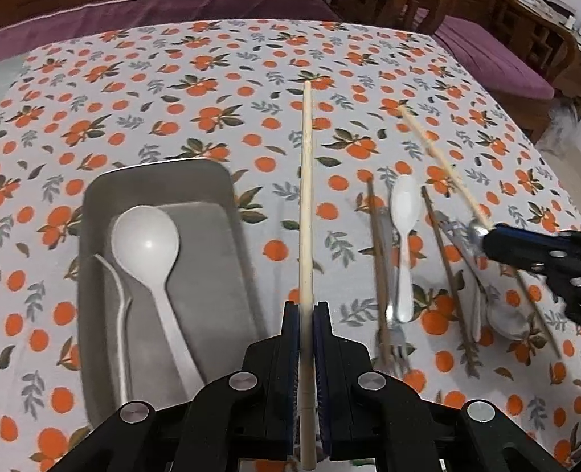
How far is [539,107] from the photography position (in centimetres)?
96.7

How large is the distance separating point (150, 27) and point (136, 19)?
0.38 meters

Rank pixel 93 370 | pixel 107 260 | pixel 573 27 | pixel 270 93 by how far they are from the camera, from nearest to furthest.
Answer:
pixel 93 370 < pixel 107 260 < pixel 270 93 < pixel 573 27

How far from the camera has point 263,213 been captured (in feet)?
1.06

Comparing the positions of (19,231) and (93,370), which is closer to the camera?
(93,370)

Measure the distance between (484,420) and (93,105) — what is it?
488 millimetres

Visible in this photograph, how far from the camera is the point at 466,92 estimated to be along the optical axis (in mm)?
535

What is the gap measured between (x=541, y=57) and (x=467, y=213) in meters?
1.20

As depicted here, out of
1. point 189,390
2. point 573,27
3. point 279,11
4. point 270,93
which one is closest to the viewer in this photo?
point 189,390

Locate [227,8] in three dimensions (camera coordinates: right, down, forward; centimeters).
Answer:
(-19.0, -65.3, 84.8)

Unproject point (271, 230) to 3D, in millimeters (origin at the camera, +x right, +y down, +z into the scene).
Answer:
(-17, -5, 313)

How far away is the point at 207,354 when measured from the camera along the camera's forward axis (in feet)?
0.80

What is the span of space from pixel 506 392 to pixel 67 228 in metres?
0.43

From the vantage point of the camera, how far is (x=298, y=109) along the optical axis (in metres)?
0.42

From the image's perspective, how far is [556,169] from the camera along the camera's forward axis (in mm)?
1341

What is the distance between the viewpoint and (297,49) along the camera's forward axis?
516 mm

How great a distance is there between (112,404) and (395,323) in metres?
0.23

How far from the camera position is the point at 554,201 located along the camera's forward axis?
0.41 metres

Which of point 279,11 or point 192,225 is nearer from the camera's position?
point 192,225

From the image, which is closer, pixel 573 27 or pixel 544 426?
pixel 544 426

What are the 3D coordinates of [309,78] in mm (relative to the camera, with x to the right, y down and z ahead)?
(26, -226, 467)

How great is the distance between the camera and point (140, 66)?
1.439 ft

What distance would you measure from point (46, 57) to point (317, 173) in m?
0.53
